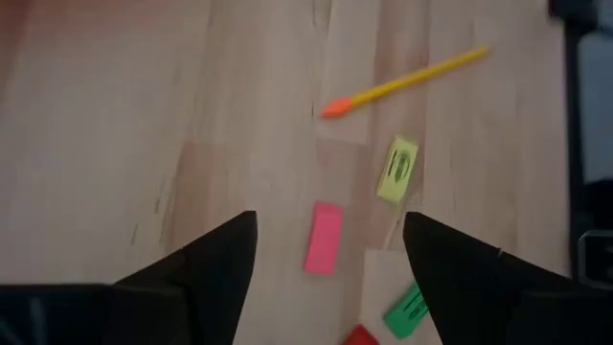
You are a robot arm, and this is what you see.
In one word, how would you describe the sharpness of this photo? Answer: Blurry
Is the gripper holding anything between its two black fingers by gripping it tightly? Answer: No, it's open.
Give me the side offset to the spot at (409, 309), measured from the fingertips. A rough figure will do. Spell it out. Answer: six centimetres right
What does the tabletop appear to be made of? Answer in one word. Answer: Wood
Which vertical adjustment, up or down in the camera picture, aims the jaws straight at the pencil at (407, 82)? Answer: up
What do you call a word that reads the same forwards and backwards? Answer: A palindrome
Tell me whether the jaws would still fall short of the spot at (409, 309) once pushed 4 centimetres along their axis. Answer: yes
